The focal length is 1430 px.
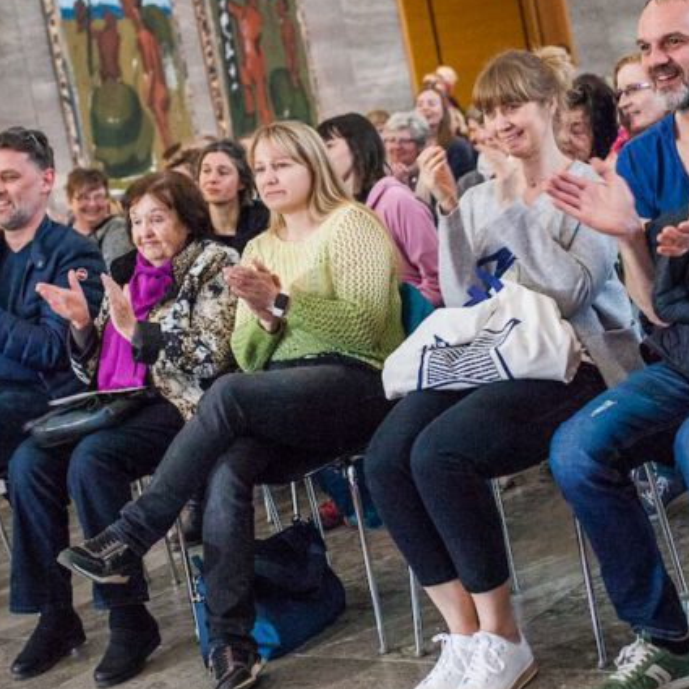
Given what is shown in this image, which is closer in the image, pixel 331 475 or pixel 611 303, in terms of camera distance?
pixel 611 303

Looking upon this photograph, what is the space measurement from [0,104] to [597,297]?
644 cm

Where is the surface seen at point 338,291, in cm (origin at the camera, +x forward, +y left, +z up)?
(372, 2, 14)

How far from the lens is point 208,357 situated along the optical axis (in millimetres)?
3996

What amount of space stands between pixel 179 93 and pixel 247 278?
6.79 meters

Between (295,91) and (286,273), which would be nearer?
(286,273)

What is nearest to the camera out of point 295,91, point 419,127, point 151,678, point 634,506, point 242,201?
point 634,506

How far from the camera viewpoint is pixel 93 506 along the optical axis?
390cm

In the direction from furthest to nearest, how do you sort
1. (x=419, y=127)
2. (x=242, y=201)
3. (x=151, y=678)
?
(x=419, y=127), (x=242, y=201), (x=151, y=678)

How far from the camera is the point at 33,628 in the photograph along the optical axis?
4.59m

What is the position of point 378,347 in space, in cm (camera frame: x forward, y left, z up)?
(373, -9, -1)

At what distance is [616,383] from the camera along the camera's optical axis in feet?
10.7

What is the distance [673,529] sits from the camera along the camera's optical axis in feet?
13.5

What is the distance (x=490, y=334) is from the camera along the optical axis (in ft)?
10.8

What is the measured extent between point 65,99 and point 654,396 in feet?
23.2

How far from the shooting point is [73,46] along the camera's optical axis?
371 inches

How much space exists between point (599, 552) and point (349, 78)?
9.20 metres

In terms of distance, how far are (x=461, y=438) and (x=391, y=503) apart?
251 millimetres

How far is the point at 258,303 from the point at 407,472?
0.70m

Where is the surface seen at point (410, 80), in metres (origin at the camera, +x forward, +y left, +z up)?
(12.47, -0.59, 2.33)

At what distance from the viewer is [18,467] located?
4046mm

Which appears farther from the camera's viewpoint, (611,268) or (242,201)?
(242,201)

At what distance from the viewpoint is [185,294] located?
4055 mm
